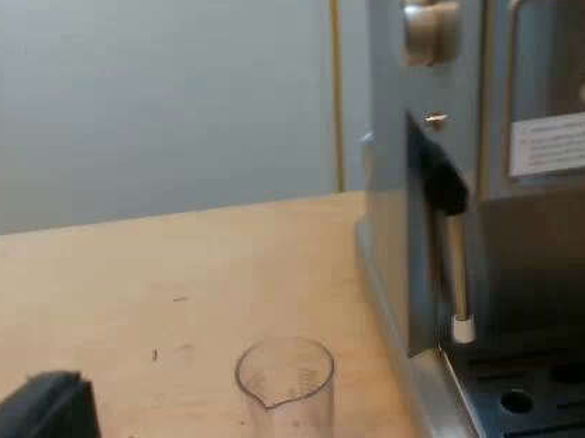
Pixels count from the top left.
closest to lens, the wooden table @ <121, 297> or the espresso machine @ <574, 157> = espresso machine
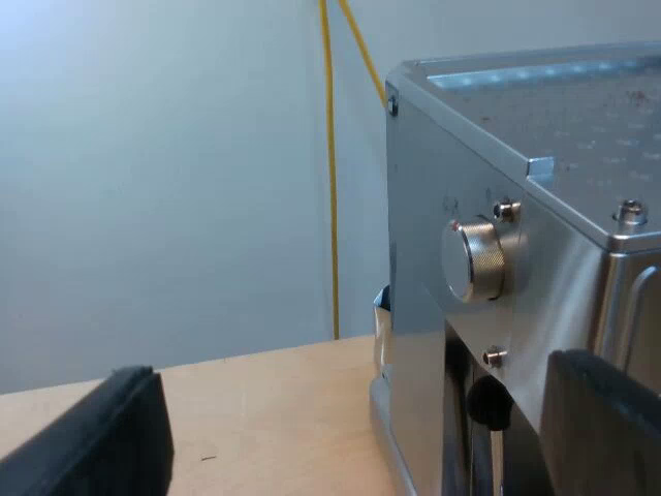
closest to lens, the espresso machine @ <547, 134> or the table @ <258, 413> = espresso machine
